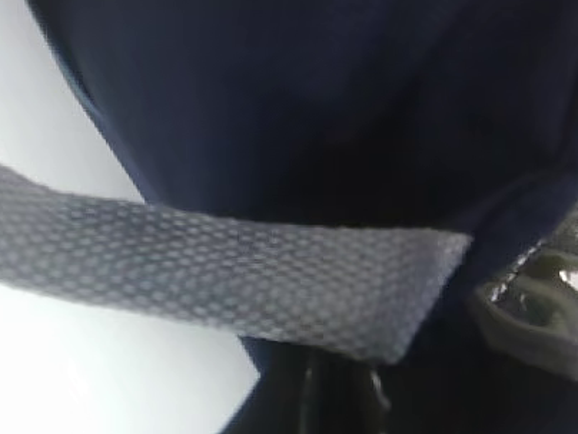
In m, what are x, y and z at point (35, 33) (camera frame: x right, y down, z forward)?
(-0.078, -0.057, 0.220)

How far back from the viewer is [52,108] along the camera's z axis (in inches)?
8.84

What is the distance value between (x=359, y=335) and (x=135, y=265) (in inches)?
1.36

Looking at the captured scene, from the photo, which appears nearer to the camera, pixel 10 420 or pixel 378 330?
pixel 378 330

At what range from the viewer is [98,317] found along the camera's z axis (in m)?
0.237

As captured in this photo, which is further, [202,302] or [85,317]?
[85,317]

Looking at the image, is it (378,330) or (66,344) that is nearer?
(378,330)

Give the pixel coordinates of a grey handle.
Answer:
[153, 258]

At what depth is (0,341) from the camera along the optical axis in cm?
22.8

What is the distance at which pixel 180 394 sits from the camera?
0.814ft

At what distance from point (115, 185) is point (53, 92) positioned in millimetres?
35

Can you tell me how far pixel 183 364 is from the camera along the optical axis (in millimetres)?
247

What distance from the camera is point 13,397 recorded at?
23.1 centimetres

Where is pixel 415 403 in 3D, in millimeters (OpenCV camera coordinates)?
(16, 23, 89)

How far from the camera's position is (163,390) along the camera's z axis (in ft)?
0.807

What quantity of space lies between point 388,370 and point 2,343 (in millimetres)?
167

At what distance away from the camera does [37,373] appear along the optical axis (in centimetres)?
23.2

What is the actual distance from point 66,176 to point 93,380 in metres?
0.067
